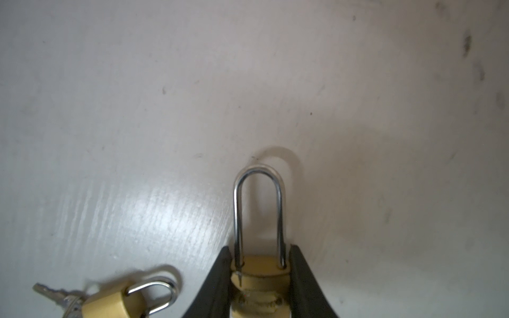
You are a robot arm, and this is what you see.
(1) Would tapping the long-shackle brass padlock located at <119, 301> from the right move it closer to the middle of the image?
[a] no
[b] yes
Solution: [a]
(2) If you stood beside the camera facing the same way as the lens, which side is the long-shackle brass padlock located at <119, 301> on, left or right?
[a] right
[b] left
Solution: [b]
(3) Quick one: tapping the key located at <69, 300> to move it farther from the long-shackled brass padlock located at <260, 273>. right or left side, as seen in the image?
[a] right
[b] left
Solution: [a]
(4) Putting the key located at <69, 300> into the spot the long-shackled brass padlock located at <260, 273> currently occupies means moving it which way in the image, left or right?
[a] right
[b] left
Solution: [a]
